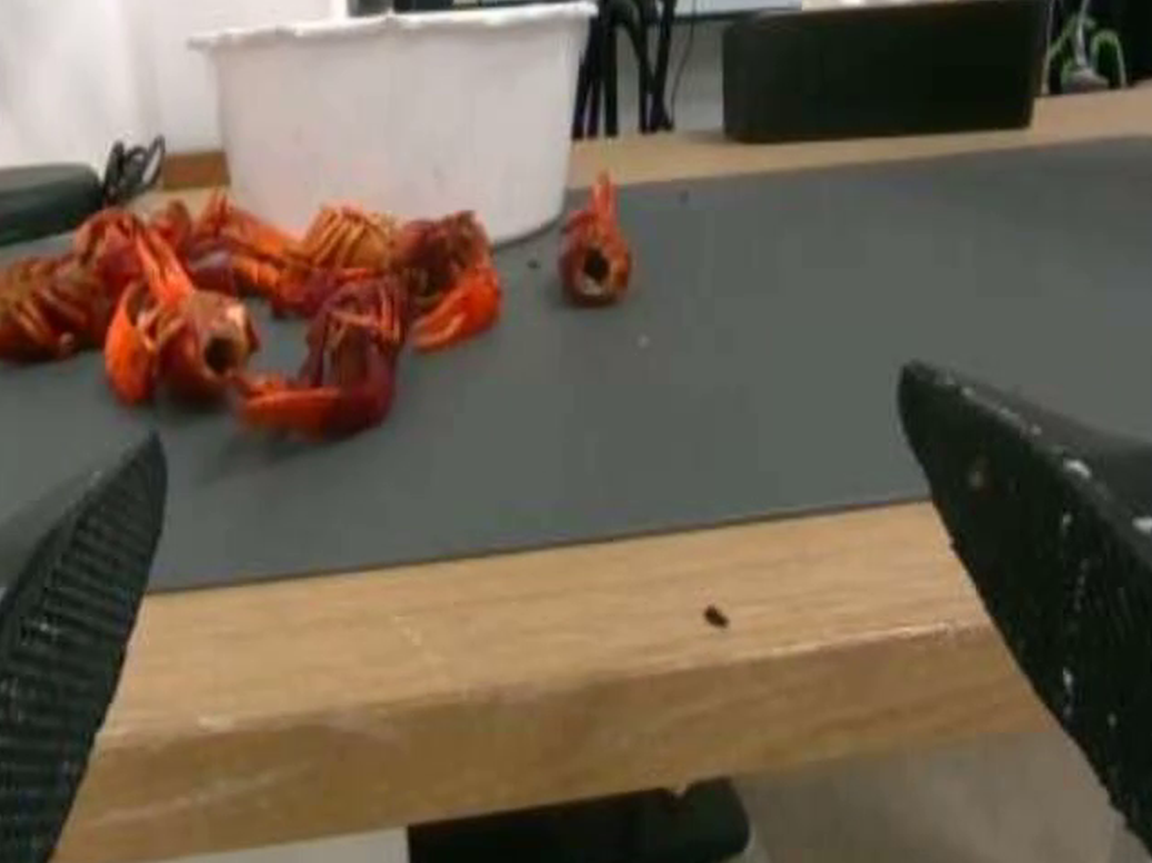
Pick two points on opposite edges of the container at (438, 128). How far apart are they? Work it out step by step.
Physical span: about 18.1 cm
Edges: (223, 144), (571, 119)
Span in the image = sqrt((571 - 223)^2 + (144 - 119)^2) = 349 px
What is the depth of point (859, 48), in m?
0.693
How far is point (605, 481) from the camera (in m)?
0.236
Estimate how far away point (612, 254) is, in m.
0.360
